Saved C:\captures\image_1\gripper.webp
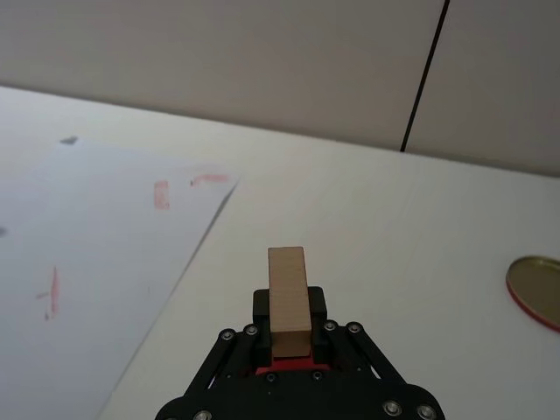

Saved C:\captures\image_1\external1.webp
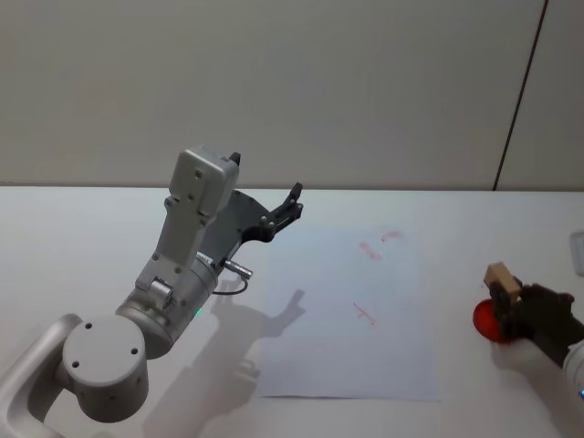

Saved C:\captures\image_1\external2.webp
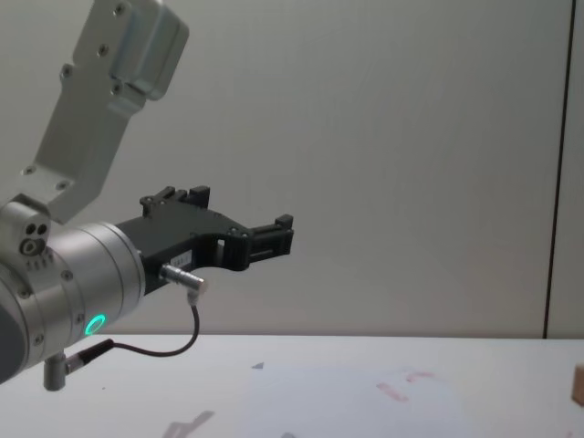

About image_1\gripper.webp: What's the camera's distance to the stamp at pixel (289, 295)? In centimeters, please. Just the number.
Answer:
15.9
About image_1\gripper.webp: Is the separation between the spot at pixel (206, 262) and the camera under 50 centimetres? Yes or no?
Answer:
Yes.
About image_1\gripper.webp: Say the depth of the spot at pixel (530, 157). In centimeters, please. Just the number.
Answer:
35.2
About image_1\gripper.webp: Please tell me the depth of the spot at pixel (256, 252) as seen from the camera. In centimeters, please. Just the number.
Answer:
27.1
